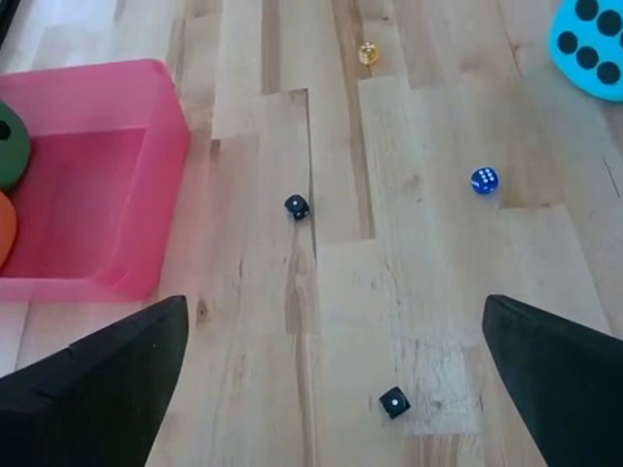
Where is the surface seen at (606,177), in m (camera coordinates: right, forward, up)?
(0.206, 0.297, 0.039)

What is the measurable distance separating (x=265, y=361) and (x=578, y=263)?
0.696 ft

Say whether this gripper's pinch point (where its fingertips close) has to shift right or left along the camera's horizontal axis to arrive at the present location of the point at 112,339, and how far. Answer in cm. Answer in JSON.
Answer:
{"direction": "left", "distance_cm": 4.4}

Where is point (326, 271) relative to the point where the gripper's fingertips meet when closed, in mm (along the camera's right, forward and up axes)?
(3, 187, -7)

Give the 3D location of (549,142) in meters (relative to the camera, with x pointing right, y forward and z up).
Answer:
(0.177, 0.316, 0.068)

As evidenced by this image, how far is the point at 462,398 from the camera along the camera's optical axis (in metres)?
0.248

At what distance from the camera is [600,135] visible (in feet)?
1.025

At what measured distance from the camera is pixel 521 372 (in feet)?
0.306

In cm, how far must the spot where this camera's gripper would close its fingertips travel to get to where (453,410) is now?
17.7

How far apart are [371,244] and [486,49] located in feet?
0.686

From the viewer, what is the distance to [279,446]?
250mm

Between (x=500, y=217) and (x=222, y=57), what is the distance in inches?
11.70

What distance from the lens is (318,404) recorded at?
258mm

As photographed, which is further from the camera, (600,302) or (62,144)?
(62,144)

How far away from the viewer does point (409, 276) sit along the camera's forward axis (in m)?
0.286

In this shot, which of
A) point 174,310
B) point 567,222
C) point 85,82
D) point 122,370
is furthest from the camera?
point 85,82

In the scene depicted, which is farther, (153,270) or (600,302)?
(153,270)

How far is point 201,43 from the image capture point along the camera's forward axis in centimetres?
42.8

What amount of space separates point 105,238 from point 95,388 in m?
0.303

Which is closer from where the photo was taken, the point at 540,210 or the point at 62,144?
the point at 540,210

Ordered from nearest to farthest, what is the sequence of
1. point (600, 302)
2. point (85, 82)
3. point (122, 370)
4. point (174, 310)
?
point (122, 370), point (174, 310), point (600, 302), point (85, 82)

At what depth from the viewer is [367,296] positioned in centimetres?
28.4

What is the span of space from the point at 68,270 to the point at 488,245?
318 mm

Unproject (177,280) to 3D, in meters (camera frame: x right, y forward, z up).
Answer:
(-0.100, 0.311, -0.035)

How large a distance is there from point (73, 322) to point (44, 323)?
0.96 inches

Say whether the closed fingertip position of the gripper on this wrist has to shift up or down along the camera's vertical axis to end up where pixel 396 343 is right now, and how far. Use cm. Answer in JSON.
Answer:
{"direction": "down", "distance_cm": 5.0}

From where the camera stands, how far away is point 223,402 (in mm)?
267
